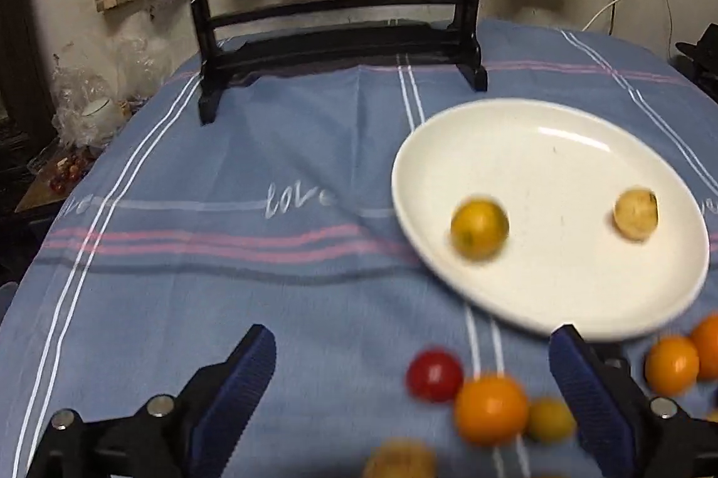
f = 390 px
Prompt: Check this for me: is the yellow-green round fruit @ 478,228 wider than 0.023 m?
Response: Yes

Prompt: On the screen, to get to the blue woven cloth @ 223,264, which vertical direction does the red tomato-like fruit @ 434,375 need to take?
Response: up

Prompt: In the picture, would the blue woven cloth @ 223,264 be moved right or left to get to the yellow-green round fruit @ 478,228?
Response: right

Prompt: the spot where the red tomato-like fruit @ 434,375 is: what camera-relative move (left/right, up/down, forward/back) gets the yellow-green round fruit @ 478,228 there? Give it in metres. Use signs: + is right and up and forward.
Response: [-0.030, -0.072, -0.054]

